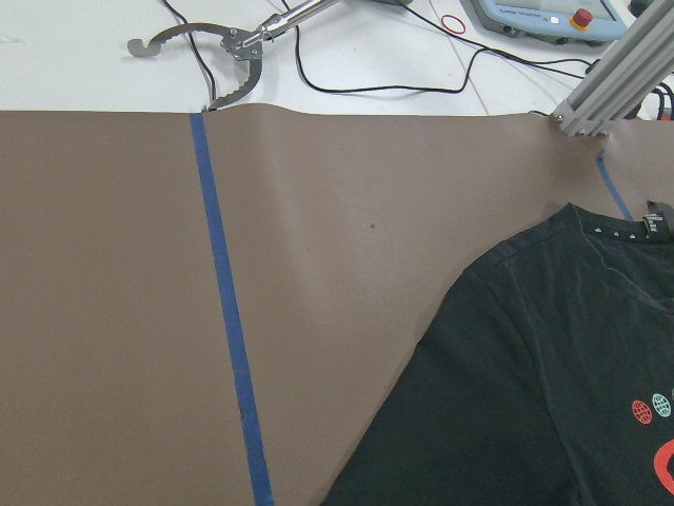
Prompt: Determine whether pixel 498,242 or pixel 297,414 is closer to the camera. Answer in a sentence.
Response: Measured from the camera, the closer of pixel 498,242 and pixel 297,414 is pixel 297,414.

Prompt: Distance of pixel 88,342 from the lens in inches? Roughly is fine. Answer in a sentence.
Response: The image puts pixel 88,342 at a depth of 11 inches.

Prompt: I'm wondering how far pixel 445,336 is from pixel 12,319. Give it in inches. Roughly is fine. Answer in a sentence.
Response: Taking depth into account, pixel 12,319 and pixel 445,336 are 11 inches apart.

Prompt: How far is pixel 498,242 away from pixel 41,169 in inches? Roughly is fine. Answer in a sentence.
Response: distance from pixel 498,242 to pixel 41,169 is roughly 14 inches

